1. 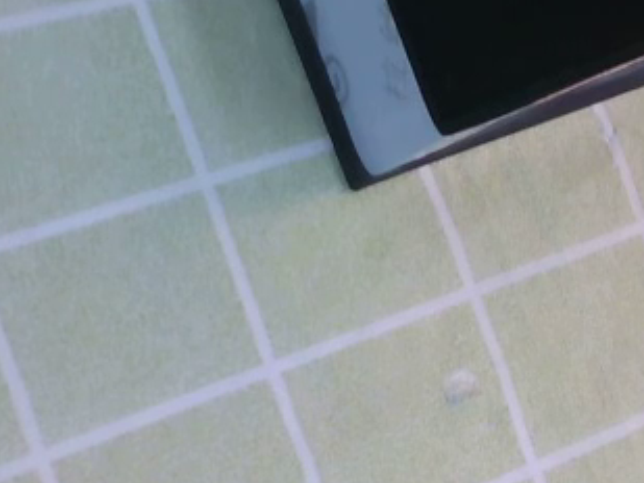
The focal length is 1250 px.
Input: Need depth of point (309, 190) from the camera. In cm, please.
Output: Estimated at 25.6 centimetres.
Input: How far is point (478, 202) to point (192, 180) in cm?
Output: Roughly 6.3 centimetres in a straight line.
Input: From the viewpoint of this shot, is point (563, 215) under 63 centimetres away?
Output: Yep
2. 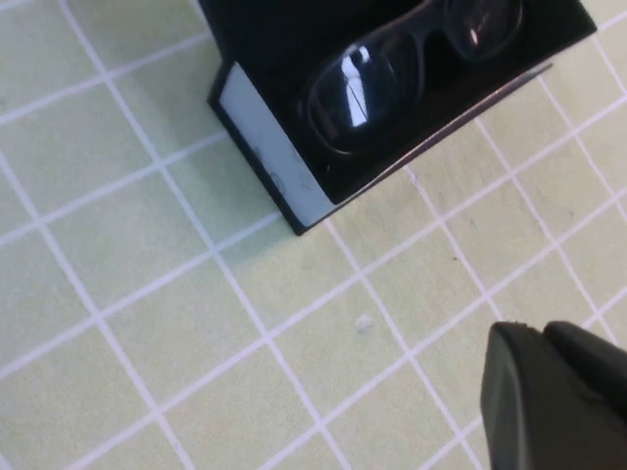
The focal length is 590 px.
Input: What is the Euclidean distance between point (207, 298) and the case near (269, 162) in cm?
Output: approx 5.7 centimetres
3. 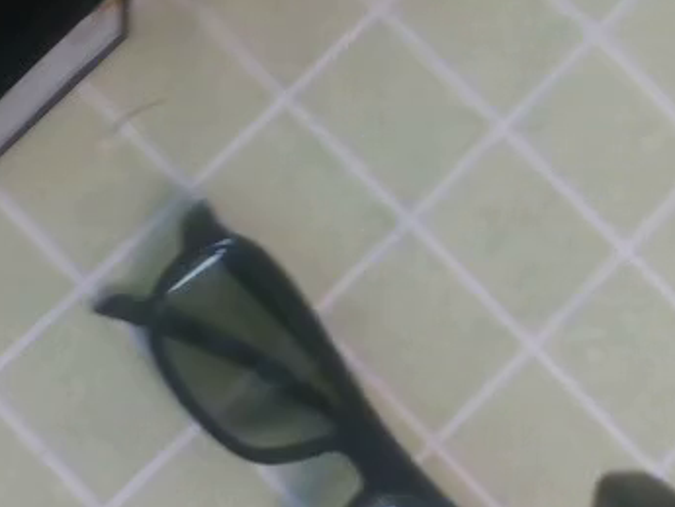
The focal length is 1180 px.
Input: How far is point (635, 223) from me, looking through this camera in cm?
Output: The depth is 35.8 centimetres.
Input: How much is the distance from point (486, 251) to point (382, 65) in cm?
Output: That's roughly 6.2 centimetres.
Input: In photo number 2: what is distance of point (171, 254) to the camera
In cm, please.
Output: About 22.3 centimetres.
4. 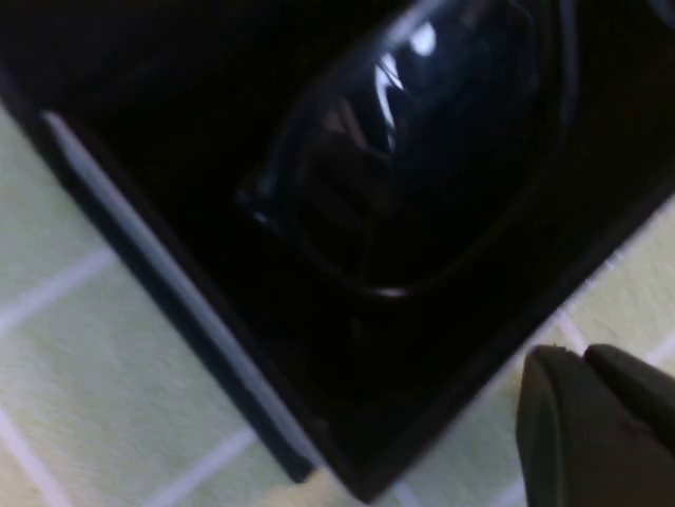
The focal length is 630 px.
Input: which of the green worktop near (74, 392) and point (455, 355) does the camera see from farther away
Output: The green worktop near (74, 392) is further away.
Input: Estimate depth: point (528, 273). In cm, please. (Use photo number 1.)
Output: The depth is 26.9 centimetres.
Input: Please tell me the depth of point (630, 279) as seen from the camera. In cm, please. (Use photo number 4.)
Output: The camera is 13.7 centimetres from point (630, 279).
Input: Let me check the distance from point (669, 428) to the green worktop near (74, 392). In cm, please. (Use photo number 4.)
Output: Straight line: 9.3 centimetres.
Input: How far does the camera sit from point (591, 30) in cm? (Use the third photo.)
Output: Maybe 37.3 centimetres.
